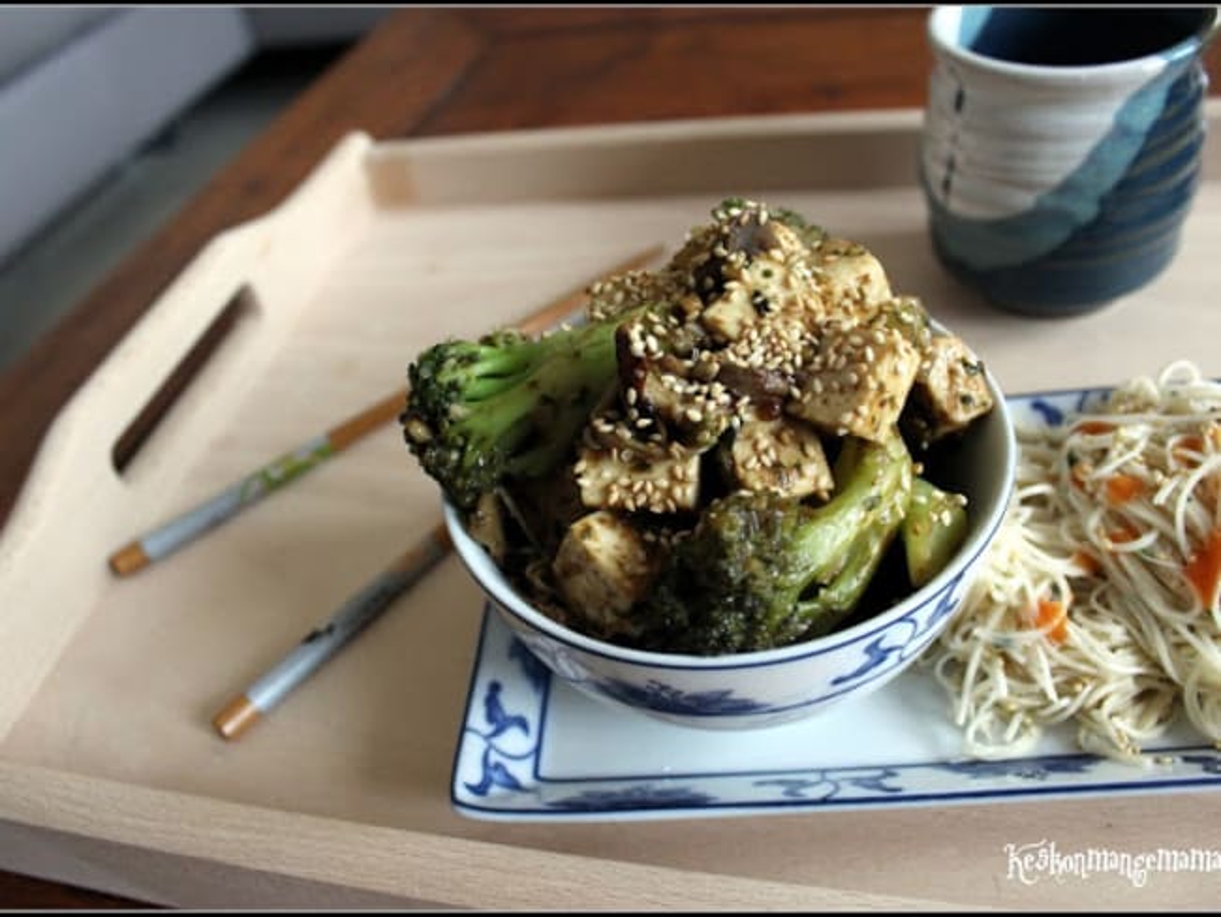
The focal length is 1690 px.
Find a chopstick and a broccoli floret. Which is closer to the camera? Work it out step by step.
Chopstick: pixel (309, 455), depth: about 47.9 cm
Broccoli floret: pixel (778, 560), depth: about 32.6 cm
Depths: 32.6 < 47.9
Closer: broccoli floret
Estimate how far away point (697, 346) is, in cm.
34.7
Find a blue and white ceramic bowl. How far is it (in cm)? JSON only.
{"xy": [784, 666], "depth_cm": 32.9}
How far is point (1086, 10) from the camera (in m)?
0.492
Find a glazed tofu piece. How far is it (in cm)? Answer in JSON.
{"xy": [855, 380], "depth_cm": 33.7}
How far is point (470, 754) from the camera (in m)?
0.369
